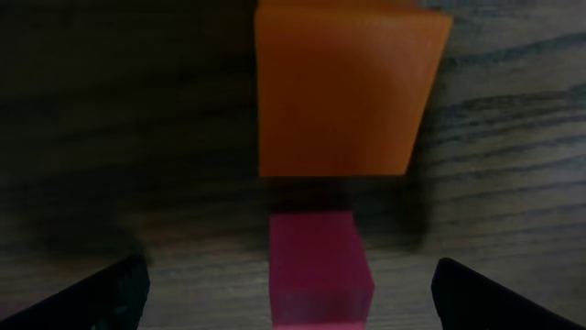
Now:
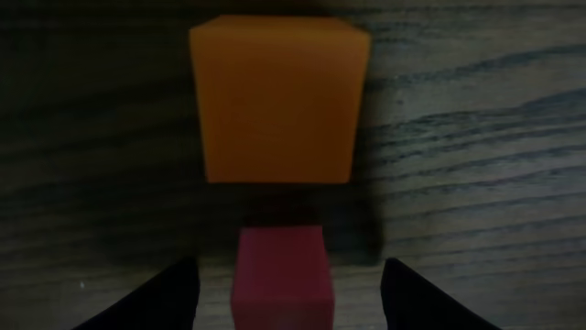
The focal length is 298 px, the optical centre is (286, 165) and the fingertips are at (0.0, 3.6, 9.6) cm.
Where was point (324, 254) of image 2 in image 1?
[359, 240]
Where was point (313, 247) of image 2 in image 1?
[347, 234]
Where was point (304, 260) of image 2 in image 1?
[340, 248]
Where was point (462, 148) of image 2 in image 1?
[502, 133]
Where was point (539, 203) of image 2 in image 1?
[570, 188]
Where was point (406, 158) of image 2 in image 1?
[444, 144]
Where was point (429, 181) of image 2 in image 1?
[464, 167]
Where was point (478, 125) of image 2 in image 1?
[521, 109]
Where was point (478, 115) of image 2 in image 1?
[522, 99]
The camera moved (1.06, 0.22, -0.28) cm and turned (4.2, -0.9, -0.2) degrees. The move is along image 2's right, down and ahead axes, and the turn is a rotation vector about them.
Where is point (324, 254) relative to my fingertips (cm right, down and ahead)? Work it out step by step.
Match in image 1: (359, 240)
Lens distortion: small
Corrected for the turn = (359, 240) rotated by (-4.2, 0.9, 0.2) degrees = (365, 264)
Shift in x = 365 − 324 = 41 px
Pixels from centre = 365 − 286 = 79 px
Depth = (focal length × move right − pixels from centre × move ahead) / shift = (298 × 1.06 − 79 × (-0.28)) / 41 = (315.88 − (-22.12)) / 41 = 338 / 41 = 8.2 cm
Right of the camera = (x − centre x) × depth / focal length = (324 − 286) × 8.2 / 298 = 1.0 cm
Down from the camera = (y − centre y) × depth / focal length = (254 − 165) × 8.2 / 298 = 2.4 cm
Offset = (right, down, depth) − fingertips = (1.0, 2.4, 8.2) − (0.0, 3.6, 9.6) = (1.0, -1.2, -1.4) cm
Would the fingertips close on that exact spot? maybe
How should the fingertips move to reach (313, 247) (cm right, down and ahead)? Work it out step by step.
Match in image 1: (347, 234)
Lens distortion: small
Corrected for the turn = (347, 234) rotated by (-4.2, 0.9, 0.2) degrees = (353, 258)
Shift in x = 353 − 313 = 40 px
Pixels from centre = 353 − 286 = 67 px
Depth = (focal length × move right − pixels from centre × move ahead) / shift = (298 × 1.06 − 67 × (-0.28)) / 40 = (315.88 − (-18.76)) / 40 = 334.64 / 40 = 8.4 cm
Right of the camera = (x − centre x) × depth / focal length = (313 − 286) × 8.4 / 298 = 0.8 cm
Down from the camera = (y − centre y) × depth / focal length = (247 − 165) × 8.4 / 298 = 2.3 cm
Offset = (right, down, depth) − fingertips = (0.8, 2.3, 8.4) − (0.0, 3.6, 9.6) = (0.8, -1.3, -1.2) cm
Would the fingertips close on that exact spot? maybe
